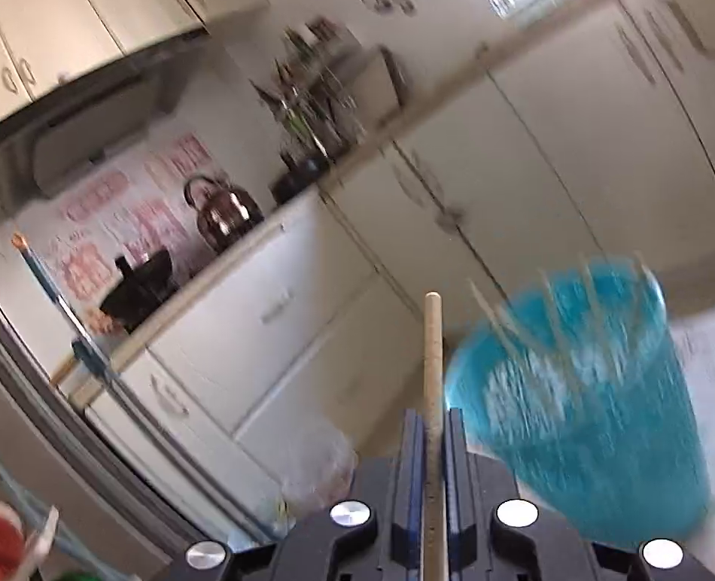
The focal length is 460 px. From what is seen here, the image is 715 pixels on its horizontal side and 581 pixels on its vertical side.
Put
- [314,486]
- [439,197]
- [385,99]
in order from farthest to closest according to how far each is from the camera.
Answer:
[385,99], [439,197], [314,486]

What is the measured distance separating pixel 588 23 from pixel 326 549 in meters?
1.052

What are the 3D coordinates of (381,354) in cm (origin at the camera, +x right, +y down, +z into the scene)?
(7.8, 21.3, 154.8)

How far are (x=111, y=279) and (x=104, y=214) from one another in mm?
260

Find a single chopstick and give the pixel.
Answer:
(433, 355)

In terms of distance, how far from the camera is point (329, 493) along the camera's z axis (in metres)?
1.010

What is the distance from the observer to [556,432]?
7.22 inches

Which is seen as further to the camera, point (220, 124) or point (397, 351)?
point (220, 124)

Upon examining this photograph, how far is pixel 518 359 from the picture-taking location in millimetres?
265

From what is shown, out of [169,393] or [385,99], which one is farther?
[385,99]

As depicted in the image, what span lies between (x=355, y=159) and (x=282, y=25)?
3.155 ft

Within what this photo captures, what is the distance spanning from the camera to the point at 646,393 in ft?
0.602

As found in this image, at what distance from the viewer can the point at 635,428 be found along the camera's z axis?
185mm

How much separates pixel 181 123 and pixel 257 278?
99.3 centimetres

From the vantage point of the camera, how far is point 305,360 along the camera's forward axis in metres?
1.389

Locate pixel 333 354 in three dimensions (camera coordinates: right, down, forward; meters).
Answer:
(-0.076, 0.198, 1.448)

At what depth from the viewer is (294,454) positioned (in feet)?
3.586

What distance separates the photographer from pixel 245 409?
4.074ft
